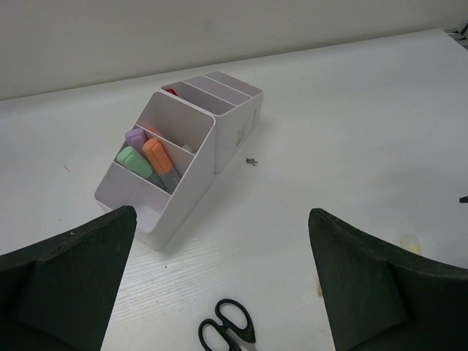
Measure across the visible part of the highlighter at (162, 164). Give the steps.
True size ≈ 2.2 cm
Edges: (155, 169), (170, 160)
Size in the image = √((170 - 155)² + (169 - 160)²) = 17 px
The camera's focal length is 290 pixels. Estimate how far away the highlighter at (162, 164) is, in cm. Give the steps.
Depth = focal length × true size / size in the image = 290 × 2.2 / 17 = 37.5 cm
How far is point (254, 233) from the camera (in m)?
0.409
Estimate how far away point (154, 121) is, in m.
0.381
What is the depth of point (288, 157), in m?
0.482
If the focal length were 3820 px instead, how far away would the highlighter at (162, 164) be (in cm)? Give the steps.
Depth = focal length × true size / size in the image = 3820 × 2.2 / 17 = 494.4 cm
